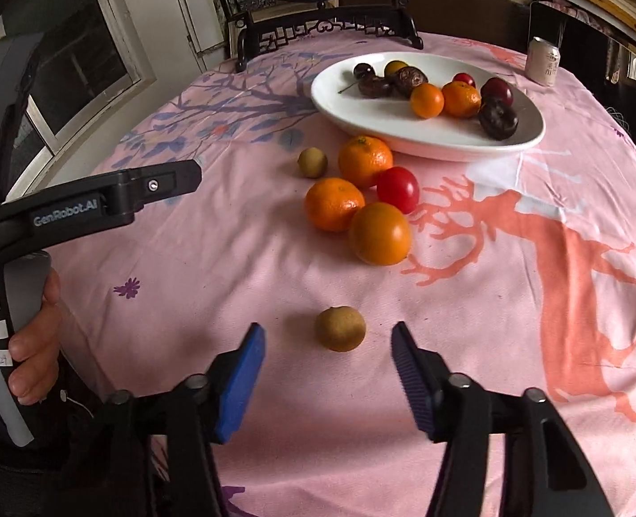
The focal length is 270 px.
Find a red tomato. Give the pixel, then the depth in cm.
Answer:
[398, 189], 17.0 cm

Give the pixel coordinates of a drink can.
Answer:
(543, 62)

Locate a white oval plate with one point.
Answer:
[421, 139]

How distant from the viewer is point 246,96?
1.175 ft

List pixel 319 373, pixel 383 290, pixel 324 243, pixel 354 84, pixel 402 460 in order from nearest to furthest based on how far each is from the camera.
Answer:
pixel 402 460
pixel 319 373
pixel 383 290
pixel 324 243
pixel 354 84

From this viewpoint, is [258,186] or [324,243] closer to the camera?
[324,243]

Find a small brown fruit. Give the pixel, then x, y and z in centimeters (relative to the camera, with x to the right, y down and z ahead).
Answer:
(312, 162), at (-0.4, -7.5, 20.7)

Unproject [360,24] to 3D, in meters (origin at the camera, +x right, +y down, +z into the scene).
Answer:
(0.087, -0.515, 0.435)

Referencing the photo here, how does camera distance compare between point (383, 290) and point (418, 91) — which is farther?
point (418, 91)

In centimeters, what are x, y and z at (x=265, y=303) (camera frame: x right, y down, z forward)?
(-3.2, 2.8, 16.4)

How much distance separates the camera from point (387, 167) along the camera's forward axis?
18.4 centimetres

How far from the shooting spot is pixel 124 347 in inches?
6.17

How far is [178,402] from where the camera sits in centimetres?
6.5

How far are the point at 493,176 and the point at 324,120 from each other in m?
0.179

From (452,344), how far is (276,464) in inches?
4.43

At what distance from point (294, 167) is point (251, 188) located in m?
0.041

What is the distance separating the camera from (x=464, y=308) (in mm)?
140

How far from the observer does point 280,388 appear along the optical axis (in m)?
0.133

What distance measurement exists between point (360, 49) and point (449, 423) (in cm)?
56.3

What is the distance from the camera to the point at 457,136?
0.712 feet

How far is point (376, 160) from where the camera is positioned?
0.179m
